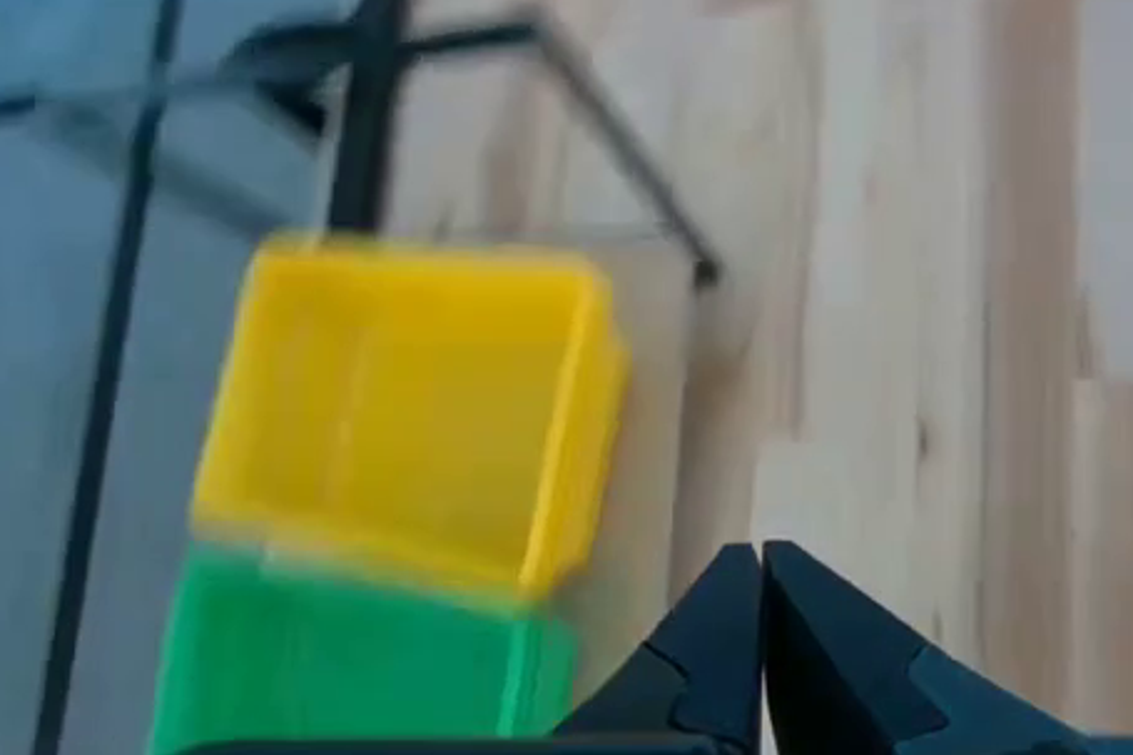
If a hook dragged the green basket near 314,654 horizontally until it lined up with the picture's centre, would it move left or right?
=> Right
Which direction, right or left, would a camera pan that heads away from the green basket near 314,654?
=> Right
